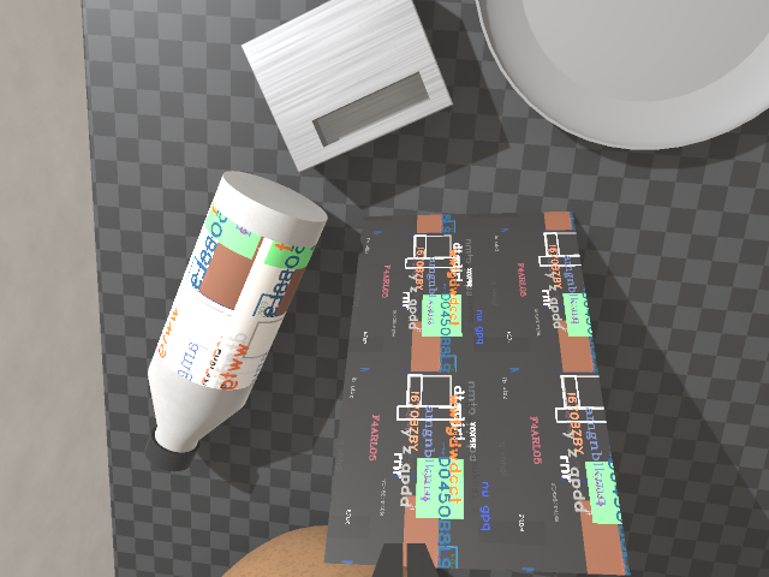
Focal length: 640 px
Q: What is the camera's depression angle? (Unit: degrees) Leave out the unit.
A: 73
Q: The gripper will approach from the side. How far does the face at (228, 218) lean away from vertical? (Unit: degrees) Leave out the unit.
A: 64
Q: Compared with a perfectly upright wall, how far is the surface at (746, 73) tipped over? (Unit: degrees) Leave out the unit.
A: 70
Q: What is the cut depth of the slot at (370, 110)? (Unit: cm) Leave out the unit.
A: 1.3
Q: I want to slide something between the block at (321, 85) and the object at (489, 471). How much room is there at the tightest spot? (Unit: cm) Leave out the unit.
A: 3.7
